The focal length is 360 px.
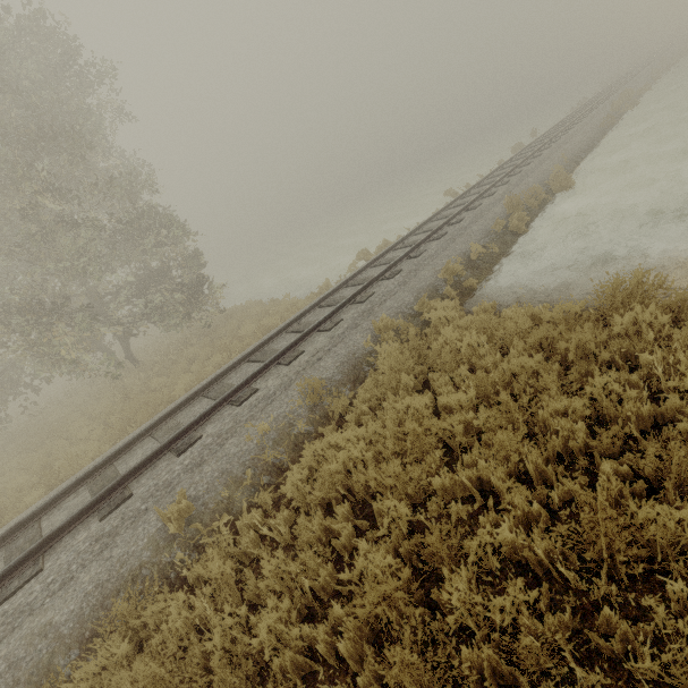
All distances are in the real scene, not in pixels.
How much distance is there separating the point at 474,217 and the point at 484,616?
1218 cm

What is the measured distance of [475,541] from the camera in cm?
328

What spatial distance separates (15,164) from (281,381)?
32.5 ft

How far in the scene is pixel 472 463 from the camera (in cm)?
428

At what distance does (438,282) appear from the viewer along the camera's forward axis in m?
9.25

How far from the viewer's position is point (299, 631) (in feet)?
11.7

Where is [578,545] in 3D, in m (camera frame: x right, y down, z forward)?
(1.95, 1.67, 3.02)

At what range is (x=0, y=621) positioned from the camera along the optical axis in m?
4.90

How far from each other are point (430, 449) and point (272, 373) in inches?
177

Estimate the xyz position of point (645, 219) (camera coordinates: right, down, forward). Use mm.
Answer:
(7203, -2990, 8553)

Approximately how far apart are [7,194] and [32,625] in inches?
472

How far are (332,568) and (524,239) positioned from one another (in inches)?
408

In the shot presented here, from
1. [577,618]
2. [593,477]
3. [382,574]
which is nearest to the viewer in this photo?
[577,618]

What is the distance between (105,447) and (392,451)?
29.1 feet

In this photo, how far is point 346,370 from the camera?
7.24 m

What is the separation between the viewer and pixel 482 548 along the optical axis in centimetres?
332

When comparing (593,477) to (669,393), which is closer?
(593,477)

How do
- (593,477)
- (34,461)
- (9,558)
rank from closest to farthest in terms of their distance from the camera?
(593,477) < (9,558) < (34,461)

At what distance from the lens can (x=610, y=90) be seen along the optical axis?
96.2ft

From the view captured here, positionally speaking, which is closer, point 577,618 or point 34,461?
point 577,618
